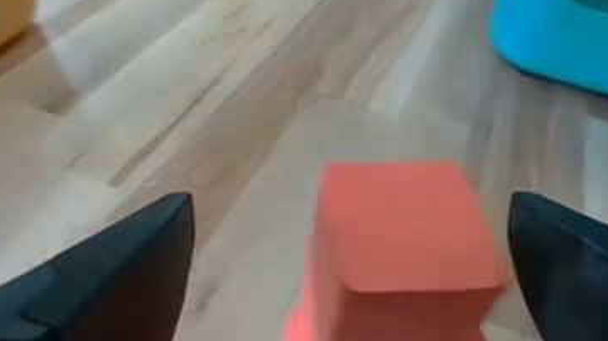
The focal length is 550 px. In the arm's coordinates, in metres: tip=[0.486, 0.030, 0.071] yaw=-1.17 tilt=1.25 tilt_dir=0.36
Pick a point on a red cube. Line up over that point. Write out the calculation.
Red cube: pixel (406, 240)
Going straight down, the gripper lands at: (358, 219)
Error right in the picture ≈ 0.006 m
Error up in the picture ≈ -0.011 m
Picture right, in the arm's axes = (cos(yaw), sin(yaw)) = (cos(-1.17), sin(-1.17)) = (0.390, -0.921)
Picture up, in the arm's axes = (-sin(yaw), cos(yaw)) = (0.921, 0.390)
Move = error right × picture right + error up × picture up = 0.006 × (0.390, -0.921) + (-0.011) × (0.921, 0.390) = (-0.008, -0.010) m
Goal = tip + move = (0.486, 0.030) + (-0.008, -0.010) = (0.478, 0.020) m
Length of the move = √((-0.008)² + (-0.010)²) = 0.013 m
Already lined up (within 0.02 m)? 0.013 < 0.02, so yes
